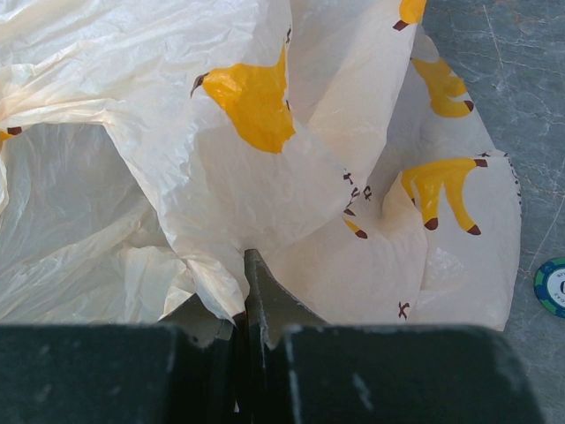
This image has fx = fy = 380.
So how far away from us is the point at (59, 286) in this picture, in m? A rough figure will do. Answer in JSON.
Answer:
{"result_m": 0.23}
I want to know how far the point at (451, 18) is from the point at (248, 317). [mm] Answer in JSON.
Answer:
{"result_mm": 348}
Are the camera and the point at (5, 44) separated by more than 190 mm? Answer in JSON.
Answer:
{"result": false}
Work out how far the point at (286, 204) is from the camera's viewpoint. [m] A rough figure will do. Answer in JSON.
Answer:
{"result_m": 0.13}
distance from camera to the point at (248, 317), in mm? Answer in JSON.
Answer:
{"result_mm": 83}
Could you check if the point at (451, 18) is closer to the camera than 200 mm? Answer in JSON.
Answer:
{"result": false}
